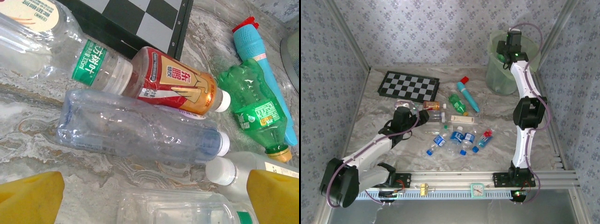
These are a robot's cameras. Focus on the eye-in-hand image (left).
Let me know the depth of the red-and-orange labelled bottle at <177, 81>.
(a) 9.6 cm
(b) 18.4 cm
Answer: b
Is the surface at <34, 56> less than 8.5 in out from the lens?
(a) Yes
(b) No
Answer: a
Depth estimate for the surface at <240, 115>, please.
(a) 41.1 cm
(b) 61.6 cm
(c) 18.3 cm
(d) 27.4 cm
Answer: d
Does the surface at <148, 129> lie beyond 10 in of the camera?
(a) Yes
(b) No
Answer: b
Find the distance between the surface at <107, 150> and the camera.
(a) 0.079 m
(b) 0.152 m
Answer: b
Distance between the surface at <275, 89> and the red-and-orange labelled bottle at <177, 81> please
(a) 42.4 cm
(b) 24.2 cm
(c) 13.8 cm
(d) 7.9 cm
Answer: b
